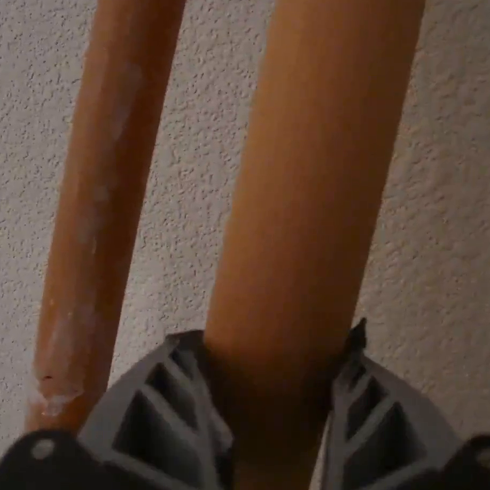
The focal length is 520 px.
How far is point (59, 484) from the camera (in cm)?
6.6
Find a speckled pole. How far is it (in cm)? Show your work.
Location: (137, 55)
Edges: (88, 44), (172, 64)
Size in pixels = sqrt((172 - 88)^2 + (64 - 44)^2) = 86 px
True size: about 2.3 cm
Distance = focal length * true size / size in pixels = 520 * 2.3 / 86 = 13.9 cm
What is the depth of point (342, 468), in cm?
7.2
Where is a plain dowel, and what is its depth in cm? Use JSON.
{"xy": [328, 55], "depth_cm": 9.2}
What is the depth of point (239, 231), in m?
0.102
